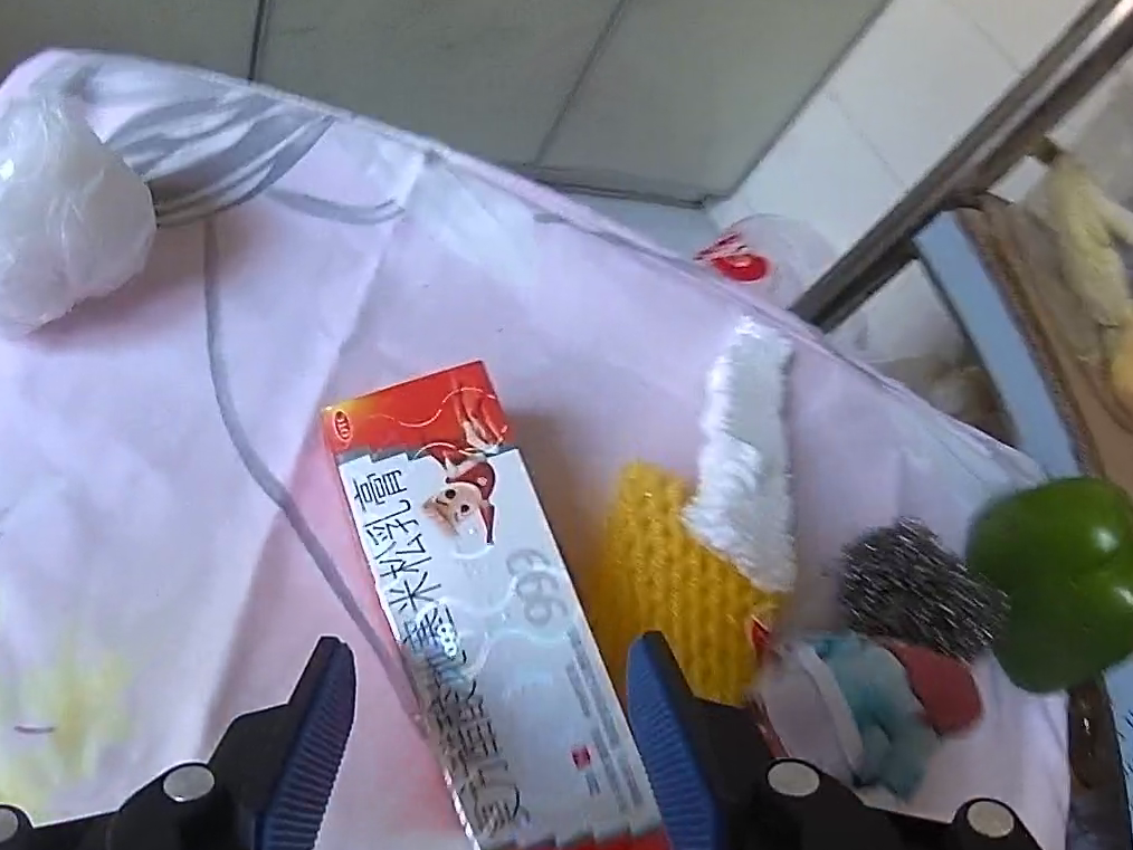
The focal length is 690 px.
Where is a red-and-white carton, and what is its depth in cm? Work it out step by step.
Location: (491, 638)
Endpoints: (416, 699), (590, 632)
Size in the image = √((590 - 416)² + (699 - 632)²) = 186 px
Real size ≈ 3.9 cm
Distance from the camera = focal length · real size / size in the image = 690 · 3.9 / 186 = 14.5 cm
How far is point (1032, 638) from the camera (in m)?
0.207
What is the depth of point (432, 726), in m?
0.133
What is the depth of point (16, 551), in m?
0.134
